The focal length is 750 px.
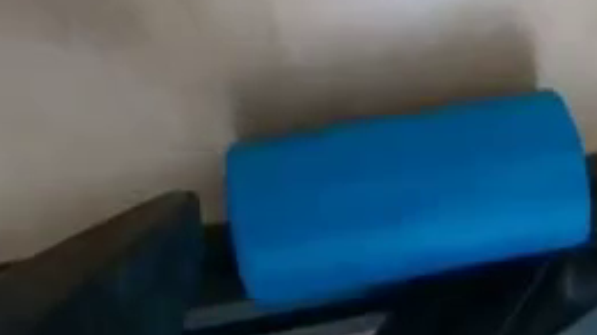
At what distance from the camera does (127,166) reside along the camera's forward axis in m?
0.144

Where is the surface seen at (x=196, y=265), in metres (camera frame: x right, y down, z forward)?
(-0.014, 0.014, 0.111)

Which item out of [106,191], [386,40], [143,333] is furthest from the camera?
[106,191]

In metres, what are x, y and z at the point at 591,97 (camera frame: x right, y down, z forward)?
(0.058, -0.014, 0.139)

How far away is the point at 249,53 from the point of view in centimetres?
12.8

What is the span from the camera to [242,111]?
13.7 cm

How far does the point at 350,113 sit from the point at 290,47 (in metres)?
0.019

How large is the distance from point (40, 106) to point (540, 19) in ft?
0.290

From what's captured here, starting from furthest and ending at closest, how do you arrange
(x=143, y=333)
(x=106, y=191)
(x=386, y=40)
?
(x=106, y=191), (x=386, y=40), (x=143, y=333)

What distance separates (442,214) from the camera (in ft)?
0.409

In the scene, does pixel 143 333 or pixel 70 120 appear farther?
pixel 70 120

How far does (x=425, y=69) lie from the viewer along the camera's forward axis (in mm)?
132

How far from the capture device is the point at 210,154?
5.66 inches

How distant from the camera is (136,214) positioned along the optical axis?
10.0cm

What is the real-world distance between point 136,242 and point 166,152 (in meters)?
0.053

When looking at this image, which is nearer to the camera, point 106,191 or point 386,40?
point 386,40

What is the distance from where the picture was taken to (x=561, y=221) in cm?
12.5

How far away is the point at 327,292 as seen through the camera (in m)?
0.133

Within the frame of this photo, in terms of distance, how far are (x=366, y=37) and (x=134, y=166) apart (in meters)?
0.050

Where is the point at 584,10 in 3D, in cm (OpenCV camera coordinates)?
(5.1, -2.8, 12.5)

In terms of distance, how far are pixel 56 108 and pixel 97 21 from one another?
2.0cm

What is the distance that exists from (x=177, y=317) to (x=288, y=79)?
47mm
